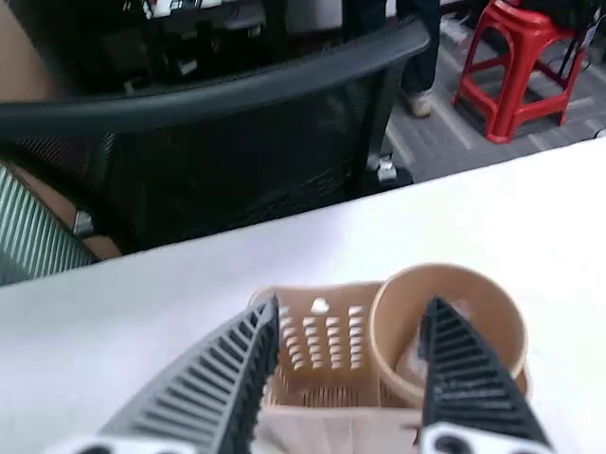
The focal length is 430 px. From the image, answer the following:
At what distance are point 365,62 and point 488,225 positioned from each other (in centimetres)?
20.9

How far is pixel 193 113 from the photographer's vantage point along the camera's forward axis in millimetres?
399

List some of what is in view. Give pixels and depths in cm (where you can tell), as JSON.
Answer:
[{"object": "black mesh chair", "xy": [247, 152]}, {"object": "white table", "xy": [530, 218], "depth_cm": 44.9}]

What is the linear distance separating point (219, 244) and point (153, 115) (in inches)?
6.46

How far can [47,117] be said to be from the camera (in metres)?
0.39

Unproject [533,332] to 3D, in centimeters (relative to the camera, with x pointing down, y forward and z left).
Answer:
(9.2, 37.6, -20.2)

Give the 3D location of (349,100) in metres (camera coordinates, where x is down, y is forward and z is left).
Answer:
(-0.151, 0.507, -0.056)

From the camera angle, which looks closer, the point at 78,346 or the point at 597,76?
the point at 78,346

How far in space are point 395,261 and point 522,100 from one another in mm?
1309

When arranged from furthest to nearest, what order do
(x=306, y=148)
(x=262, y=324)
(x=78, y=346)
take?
(x=306, y=148) → (x=78, y=346) → (x=262, y=324)

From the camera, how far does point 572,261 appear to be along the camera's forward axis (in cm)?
41.2

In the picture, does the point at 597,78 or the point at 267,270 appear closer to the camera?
the point at 267,270

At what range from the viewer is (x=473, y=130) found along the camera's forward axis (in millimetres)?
1574

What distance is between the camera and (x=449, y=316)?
0.12 metres

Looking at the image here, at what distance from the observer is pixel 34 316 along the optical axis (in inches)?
18.33

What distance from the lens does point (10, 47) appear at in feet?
3.40

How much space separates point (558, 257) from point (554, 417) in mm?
154

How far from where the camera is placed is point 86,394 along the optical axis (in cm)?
40.2
